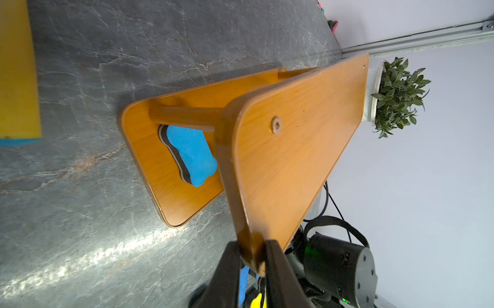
How far in front of the end effector tip, along its axis, is the blue eraser seen at (186, 142)?
Answer: Approx. 9.1 centimeters.
Relative to my gripper, is the blue eraser seen at (186, 142) on the left or the right?
Answer: Left.
As viewed from the wrist camera, by how much is the blue eraser seen at (186, 142) above or below the gripper's line?
Answer: Up: 2.0 centimeters.
